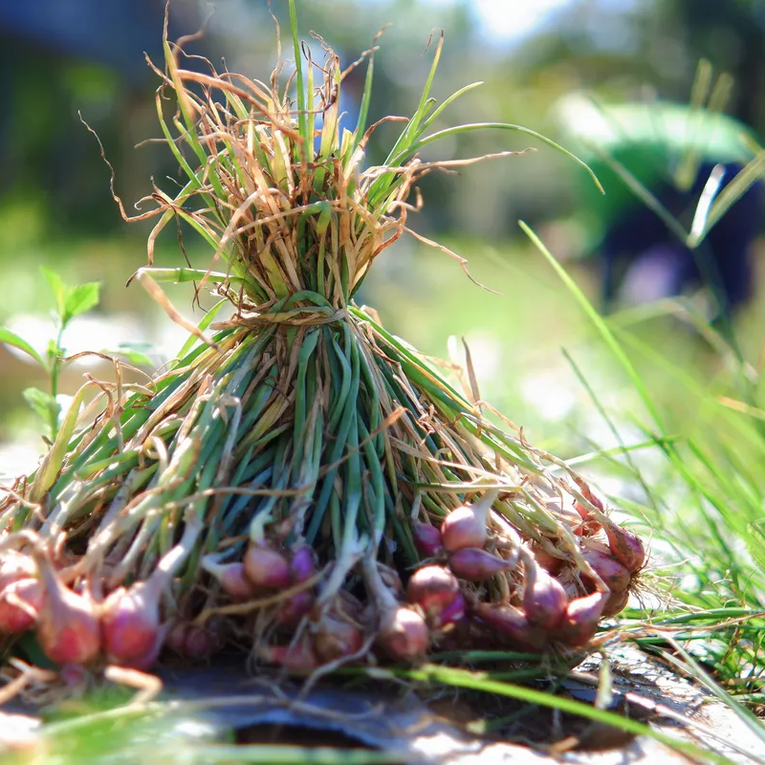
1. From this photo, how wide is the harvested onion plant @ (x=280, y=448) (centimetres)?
I'd estimate 37.1 cm.
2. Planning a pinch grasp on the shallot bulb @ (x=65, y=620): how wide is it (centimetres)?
I'd say 3.0 cm.
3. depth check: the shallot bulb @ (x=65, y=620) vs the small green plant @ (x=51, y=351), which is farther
the small green plant
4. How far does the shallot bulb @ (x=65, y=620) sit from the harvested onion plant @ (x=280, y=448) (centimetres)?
Estimated: 17.0 cm.
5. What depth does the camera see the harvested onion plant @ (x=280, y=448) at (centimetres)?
The depth is 73.5 cm.
